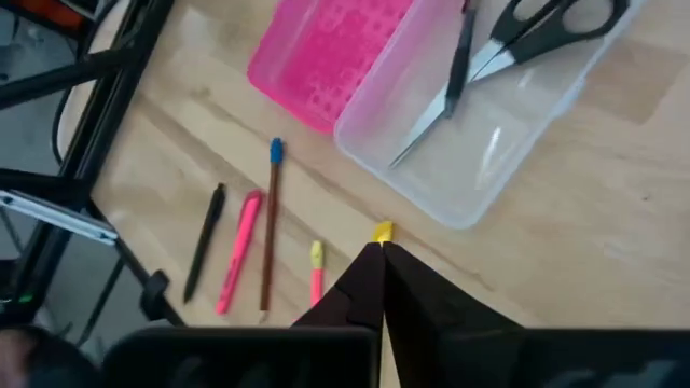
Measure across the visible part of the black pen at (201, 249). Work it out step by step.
Real size ≈ 15.4 cm
Edges: (184, 301), (223, 184)
Size in the image = √((223 − 184)² + (301 − 184)²) = 123 px
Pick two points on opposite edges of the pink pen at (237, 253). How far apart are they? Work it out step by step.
Real size ≈ 14.8 cm
Edges: (220, 314), (256, 190)
Size in the image = √((256 − 220)² + (314 − 190)²) = 129 px
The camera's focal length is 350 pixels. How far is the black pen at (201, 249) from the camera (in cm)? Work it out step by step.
Depth = focal length × real size ÷ size in the image = 350 × 15.4 ÷ 123 = 43.8 cm
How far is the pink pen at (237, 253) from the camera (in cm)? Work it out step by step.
Depth = focal length × real size ÷ size in the image = 350 × 14.8 ÷ 129 = 40.2 cm
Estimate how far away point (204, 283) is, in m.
0.423
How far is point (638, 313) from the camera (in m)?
0.209
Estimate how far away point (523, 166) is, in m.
0.255
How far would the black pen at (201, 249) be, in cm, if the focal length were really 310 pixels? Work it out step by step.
Depth = focal length × real size ÷ size in the image = 310 × 15.4 ÷ 123 = 38.8 cm
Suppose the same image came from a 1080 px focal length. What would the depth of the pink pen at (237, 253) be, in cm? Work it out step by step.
Depth = focal length × real size ÷ size in the image = 1080 × 14.8 ÷ 129 = 123.9 cm
